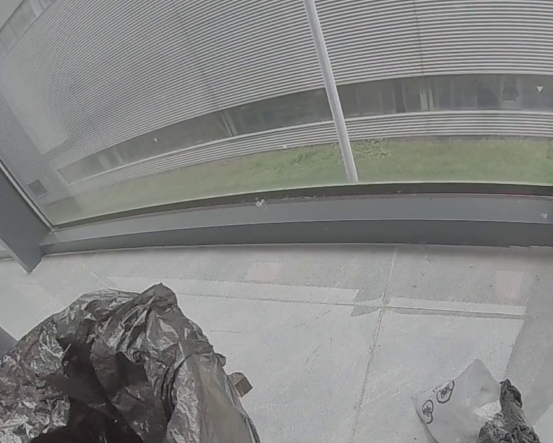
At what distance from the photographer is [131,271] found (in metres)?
0.73

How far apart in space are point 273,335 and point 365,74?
1.263 feet

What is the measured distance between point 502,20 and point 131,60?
0.58 metres

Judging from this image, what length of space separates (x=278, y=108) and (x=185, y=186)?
293 mm

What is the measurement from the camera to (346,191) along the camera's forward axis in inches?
22.42

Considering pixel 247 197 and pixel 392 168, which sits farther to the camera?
pixel 247 197

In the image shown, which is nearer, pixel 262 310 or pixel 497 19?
pixel 497 19

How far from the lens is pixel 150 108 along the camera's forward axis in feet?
2.09

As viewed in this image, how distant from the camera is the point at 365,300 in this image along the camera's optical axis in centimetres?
43.1

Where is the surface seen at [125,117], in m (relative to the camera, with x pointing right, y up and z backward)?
(-0.308, 0.218, -0.674)

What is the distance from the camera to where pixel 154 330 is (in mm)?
158

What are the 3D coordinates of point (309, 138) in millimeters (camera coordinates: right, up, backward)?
(51, 137, -552)

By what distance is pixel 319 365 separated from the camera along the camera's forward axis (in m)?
0.38

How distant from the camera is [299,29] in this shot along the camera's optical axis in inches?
17.72

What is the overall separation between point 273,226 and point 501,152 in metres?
0.38

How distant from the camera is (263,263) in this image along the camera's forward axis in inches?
22.63

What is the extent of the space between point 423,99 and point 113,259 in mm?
760

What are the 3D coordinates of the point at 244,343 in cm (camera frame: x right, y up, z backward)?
(-4.9, -16.8, -45.2)

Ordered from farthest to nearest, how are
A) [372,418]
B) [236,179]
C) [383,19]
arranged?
[236,179], [383,19], [372,418]

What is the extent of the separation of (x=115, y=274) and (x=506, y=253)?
0.79 m

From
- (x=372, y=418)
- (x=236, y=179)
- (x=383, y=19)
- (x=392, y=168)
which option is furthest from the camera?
(x=236, y=179)

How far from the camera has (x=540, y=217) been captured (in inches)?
14.71

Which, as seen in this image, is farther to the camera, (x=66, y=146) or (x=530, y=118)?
(x=66, y=146)
